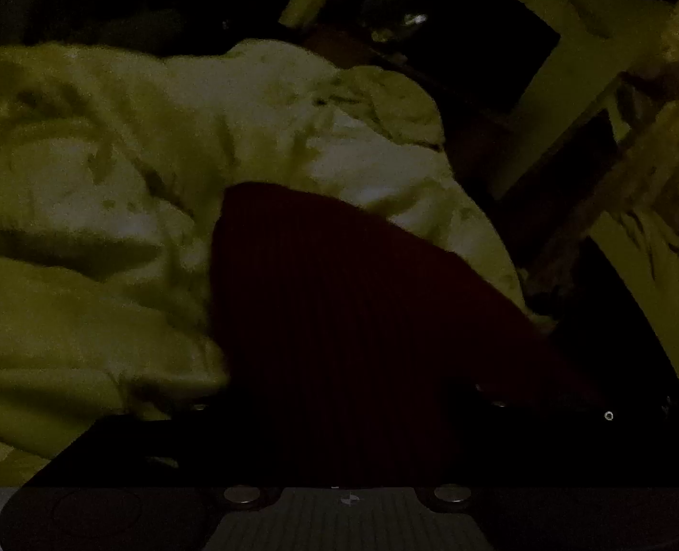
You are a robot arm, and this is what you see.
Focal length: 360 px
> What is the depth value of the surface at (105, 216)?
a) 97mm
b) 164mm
b) 164mm
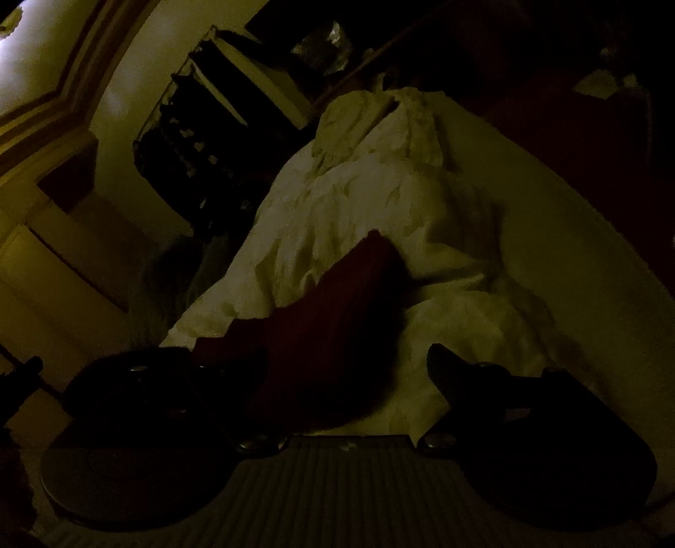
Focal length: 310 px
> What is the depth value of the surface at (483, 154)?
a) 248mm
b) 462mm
b) 462mm
